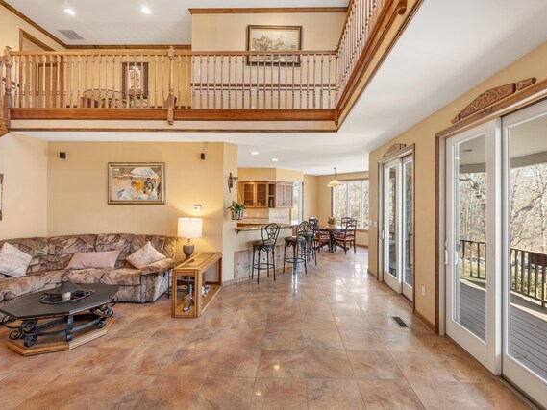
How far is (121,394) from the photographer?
2.15 meters

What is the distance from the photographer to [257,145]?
5299mm

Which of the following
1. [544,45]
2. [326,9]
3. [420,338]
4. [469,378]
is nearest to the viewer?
[544,45]

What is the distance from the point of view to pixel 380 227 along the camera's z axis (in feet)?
16.8

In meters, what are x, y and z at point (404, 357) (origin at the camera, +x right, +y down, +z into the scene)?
(1.27, 1.49, 2.57)

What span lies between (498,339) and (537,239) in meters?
0.91

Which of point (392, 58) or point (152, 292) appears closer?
point (392, 58)

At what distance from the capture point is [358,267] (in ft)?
20.4

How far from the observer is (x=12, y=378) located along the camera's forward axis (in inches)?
94.1

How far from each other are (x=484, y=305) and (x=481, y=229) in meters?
0.76

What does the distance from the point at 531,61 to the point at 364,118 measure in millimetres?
1717

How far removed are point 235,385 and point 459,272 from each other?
8.19 feet

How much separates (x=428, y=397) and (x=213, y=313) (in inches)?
103

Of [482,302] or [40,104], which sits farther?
[40,104]

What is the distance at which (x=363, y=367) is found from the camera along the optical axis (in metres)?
2.43

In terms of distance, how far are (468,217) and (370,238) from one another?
3085mm

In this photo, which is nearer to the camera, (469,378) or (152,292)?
(469,378)

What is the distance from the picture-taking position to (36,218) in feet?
16.1

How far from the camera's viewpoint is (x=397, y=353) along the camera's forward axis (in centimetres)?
264

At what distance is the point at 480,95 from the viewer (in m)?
2.31

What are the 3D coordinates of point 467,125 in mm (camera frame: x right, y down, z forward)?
(1876, -769, 2530)

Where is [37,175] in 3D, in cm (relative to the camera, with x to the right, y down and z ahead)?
(-411, -52, 490)

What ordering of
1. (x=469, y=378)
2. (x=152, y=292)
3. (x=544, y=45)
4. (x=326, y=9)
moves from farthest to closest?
(x=326, y=9) > (x=152, y=292) > (x=469, y=378) > (x=544, y=45)
